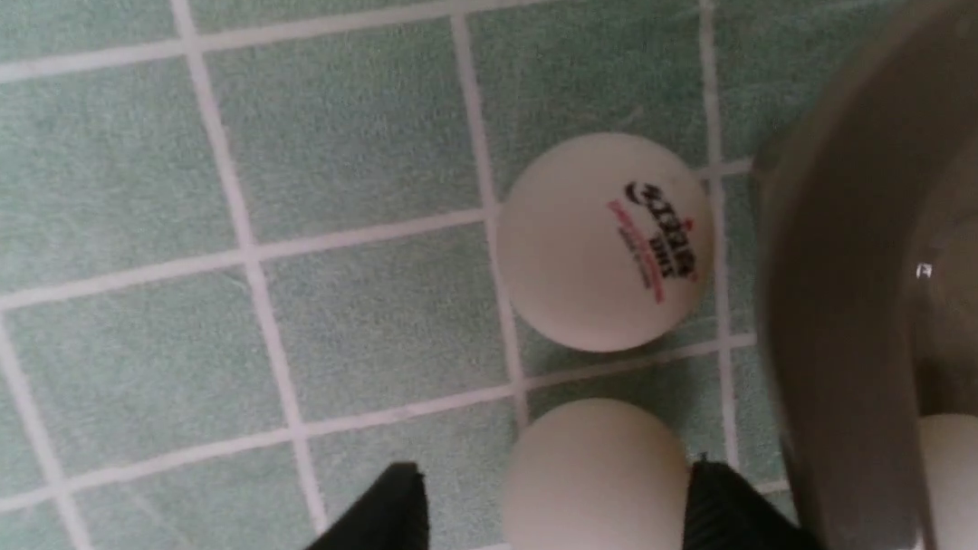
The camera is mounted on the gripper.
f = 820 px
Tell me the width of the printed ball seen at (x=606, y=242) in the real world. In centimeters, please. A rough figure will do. The printed ball seen at (x=606, y=242): about 4 centimeters.
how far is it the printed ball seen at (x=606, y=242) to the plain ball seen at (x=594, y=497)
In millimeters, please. ~49 millimeters
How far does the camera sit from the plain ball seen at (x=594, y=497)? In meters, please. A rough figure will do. 0.15 meters.
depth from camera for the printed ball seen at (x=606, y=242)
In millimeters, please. It's roughly 131 millimeters from the lens.
